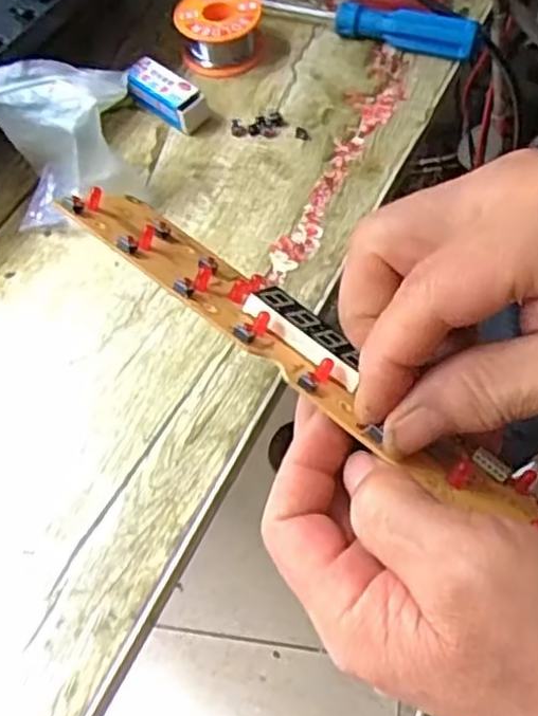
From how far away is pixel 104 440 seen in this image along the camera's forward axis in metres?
0.338

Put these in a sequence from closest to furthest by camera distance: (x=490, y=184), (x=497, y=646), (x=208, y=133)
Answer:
(x=497, y=646) < (x=490, y=184) < (x=208, y=133)

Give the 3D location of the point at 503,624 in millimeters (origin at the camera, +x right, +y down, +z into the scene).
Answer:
(60, 68, 183)

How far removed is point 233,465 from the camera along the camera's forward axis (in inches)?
13.11

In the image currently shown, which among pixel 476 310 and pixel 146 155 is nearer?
pixel 476 310

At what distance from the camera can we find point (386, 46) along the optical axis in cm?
46.2

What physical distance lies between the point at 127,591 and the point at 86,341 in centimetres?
13.2

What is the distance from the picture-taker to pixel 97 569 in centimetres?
30.9

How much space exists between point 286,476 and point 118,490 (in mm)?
119

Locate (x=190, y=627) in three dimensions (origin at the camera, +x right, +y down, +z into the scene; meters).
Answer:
(-0.082, 0.280, 0.745)

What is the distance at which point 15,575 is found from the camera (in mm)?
311

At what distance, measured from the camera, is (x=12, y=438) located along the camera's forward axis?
344 mm

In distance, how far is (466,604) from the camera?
18.5 centimetres

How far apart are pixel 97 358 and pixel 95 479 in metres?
0.067

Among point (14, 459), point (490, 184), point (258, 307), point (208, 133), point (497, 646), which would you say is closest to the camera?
point (497, 646)

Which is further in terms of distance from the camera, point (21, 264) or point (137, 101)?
point (137, 101)

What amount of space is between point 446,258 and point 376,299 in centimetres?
3.2

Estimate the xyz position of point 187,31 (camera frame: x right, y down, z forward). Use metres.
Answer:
(-0.051, -0.204, 0.445)

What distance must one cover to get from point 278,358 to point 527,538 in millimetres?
98

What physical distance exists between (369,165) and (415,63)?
0.092 m

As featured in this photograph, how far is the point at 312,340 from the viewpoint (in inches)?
9.92

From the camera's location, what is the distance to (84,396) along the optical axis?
13.95 inches
